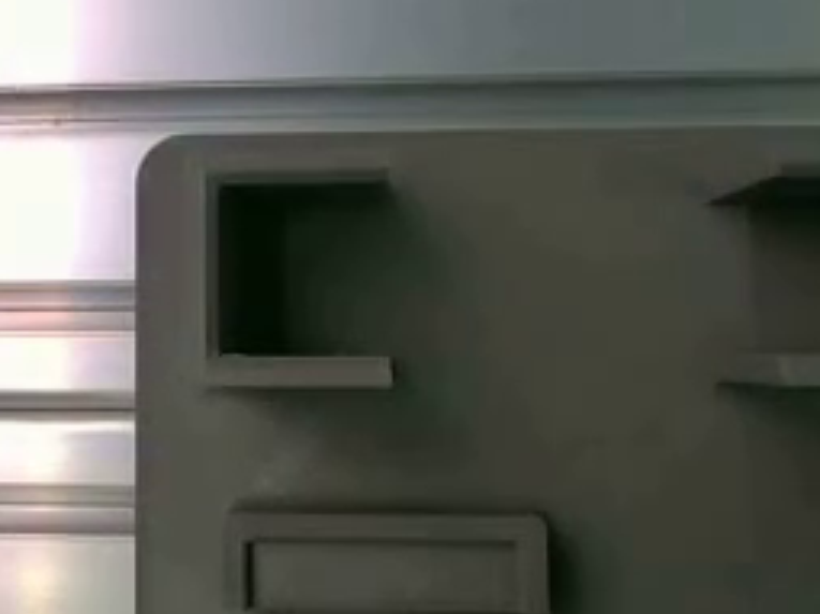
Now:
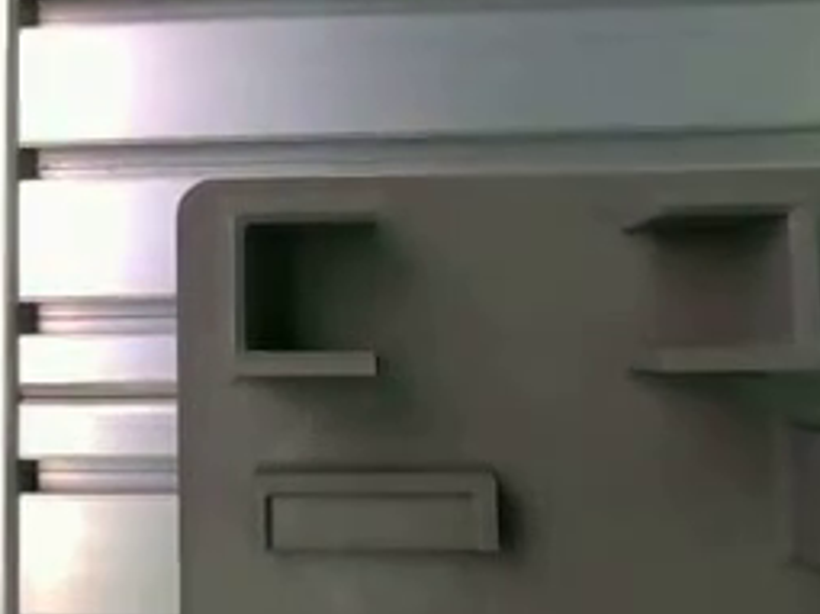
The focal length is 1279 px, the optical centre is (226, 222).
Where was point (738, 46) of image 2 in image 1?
out of view
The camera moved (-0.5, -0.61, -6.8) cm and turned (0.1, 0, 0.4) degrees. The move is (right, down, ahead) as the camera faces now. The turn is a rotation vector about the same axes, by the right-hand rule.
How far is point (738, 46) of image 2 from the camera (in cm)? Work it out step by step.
Same point in image 1: out of view, so can't triangulate
Estimated depth ≈ 31.8 cm
